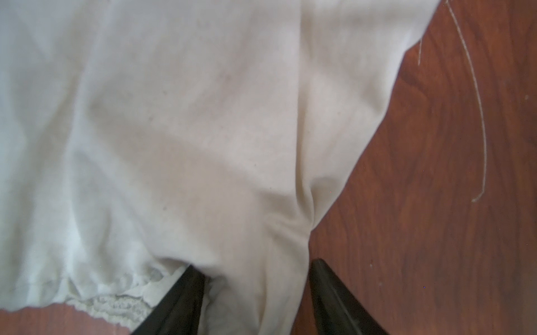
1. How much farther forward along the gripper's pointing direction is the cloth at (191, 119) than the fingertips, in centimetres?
approx. 2.7 cm
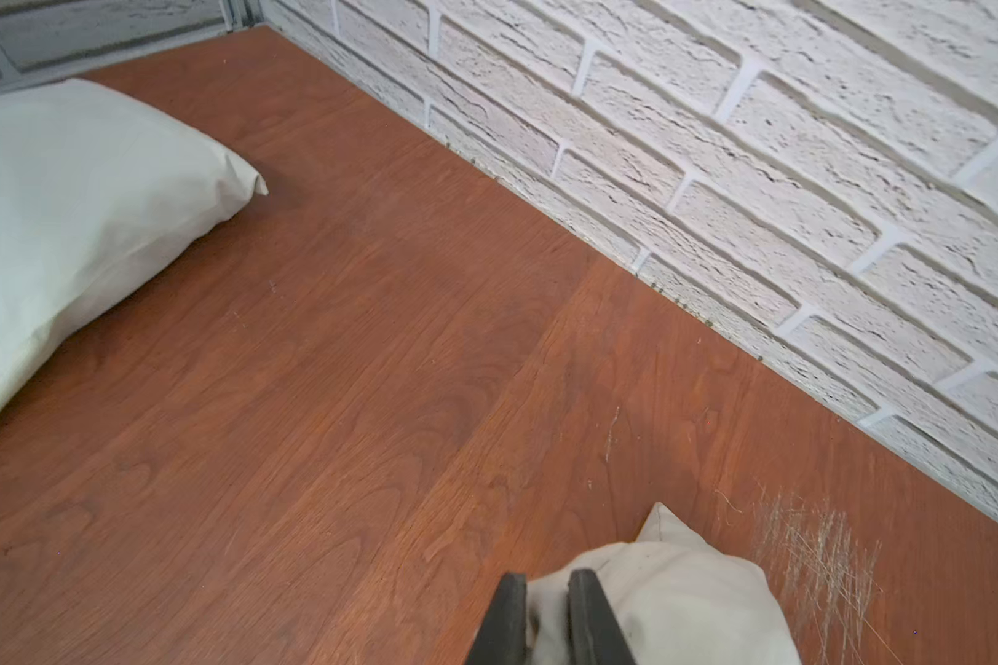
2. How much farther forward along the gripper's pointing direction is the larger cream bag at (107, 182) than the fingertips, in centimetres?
approx. 24.1 cm
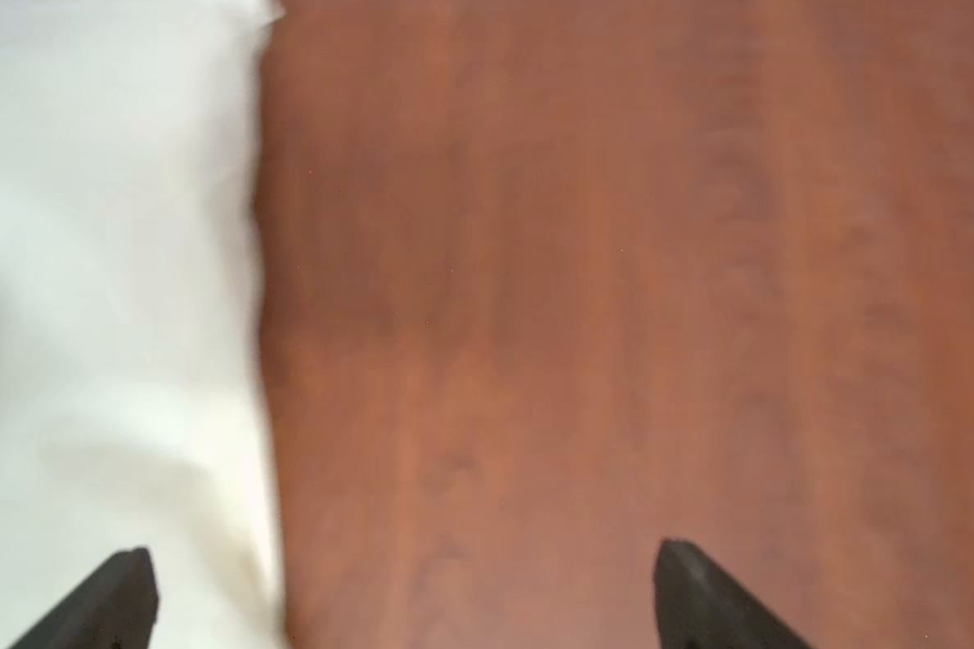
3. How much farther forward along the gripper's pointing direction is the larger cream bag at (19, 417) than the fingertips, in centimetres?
approx. 9.2 cm
